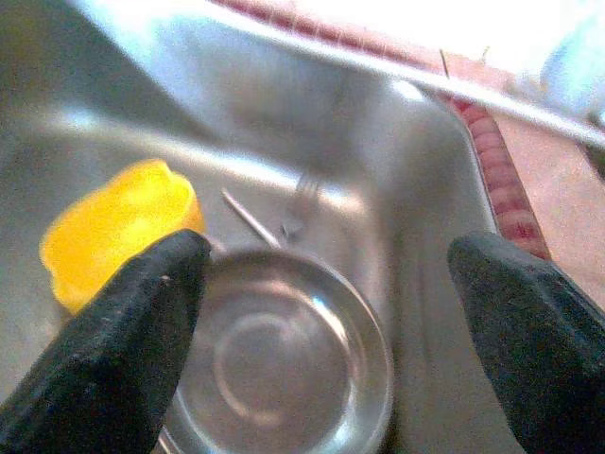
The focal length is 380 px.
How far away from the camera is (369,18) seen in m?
0.354

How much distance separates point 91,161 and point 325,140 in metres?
0.210

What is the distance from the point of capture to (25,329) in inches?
9.52

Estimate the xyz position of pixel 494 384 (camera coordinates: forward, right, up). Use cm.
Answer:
(8.2, 4.1, -3.5)

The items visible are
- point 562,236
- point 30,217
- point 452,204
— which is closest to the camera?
point 562,236

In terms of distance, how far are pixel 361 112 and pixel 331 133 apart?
0.034 m

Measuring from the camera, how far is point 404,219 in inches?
12.21

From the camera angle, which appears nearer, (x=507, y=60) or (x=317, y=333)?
(x=317, y=333)

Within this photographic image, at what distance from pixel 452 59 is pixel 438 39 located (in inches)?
1.48

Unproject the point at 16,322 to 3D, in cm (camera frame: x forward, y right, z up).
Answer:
(24.3, -18.4, -6.4)

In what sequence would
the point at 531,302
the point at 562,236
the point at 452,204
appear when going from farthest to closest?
the point at 452,204, the point at 562,236, the point at 531,302

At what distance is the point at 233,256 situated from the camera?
0.279 m

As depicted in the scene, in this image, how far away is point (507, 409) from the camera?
3.04 inches

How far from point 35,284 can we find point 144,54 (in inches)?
7.92

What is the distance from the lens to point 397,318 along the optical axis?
26.9 cm

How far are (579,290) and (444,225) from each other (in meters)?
0.183

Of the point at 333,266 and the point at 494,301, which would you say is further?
the point at 333,266

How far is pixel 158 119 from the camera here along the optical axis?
0.360 m

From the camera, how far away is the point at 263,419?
9.52 inches

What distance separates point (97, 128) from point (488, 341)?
0.379m

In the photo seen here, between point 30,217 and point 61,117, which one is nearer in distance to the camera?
point 30,217

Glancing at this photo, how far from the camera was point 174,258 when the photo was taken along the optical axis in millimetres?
81

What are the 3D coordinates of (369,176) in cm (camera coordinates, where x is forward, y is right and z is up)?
(34.2, 5.8, 4.1)
